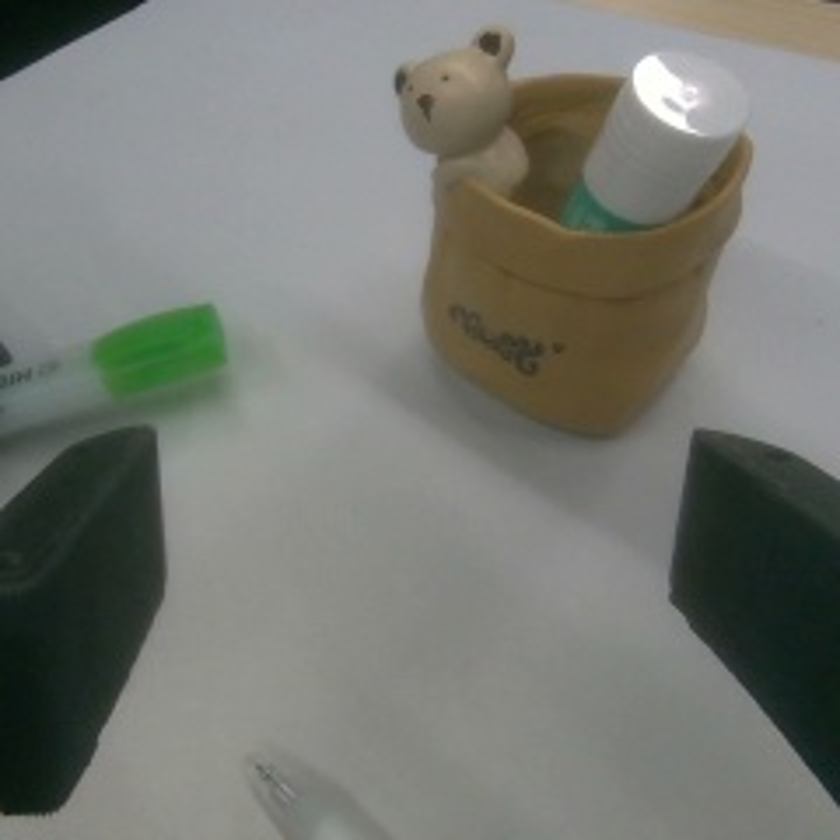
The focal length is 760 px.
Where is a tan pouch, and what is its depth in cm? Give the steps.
Pixel: (565, 309)
Edge pixels: (451, 189), (705, 308)
Size in pixels = sqrt((705 - 451)^2 + (308 - 189)^2) = 280 px
Physical size ≈ 7.6 cm
Distance from the camera = focal length * physical size / size in pixels = 760 * 7.6 / 280 = 20.6 cm
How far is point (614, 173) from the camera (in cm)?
16.5
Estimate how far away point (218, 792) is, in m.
0.184
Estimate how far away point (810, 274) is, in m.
0.260
